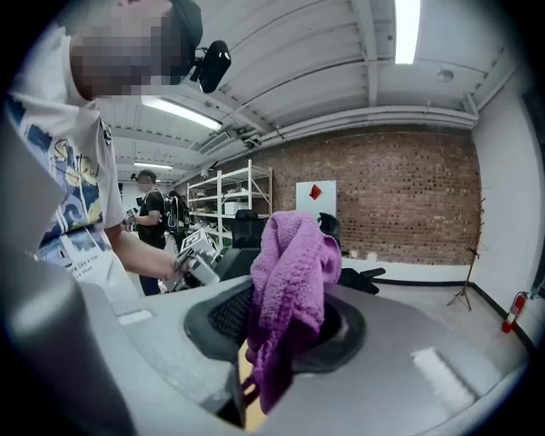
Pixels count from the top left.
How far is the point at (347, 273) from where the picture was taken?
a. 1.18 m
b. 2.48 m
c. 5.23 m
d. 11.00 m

a.

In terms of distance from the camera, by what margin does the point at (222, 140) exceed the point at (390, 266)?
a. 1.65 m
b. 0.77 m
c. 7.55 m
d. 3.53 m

b.

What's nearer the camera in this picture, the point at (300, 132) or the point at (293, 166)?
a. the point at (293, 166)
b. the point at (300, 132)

b.

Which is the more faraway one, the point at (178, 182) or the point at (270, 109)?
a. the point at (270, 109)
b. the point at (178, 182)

b.

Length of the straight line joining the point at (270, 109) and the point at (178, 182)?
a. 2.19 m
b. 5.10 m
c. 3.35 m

b.

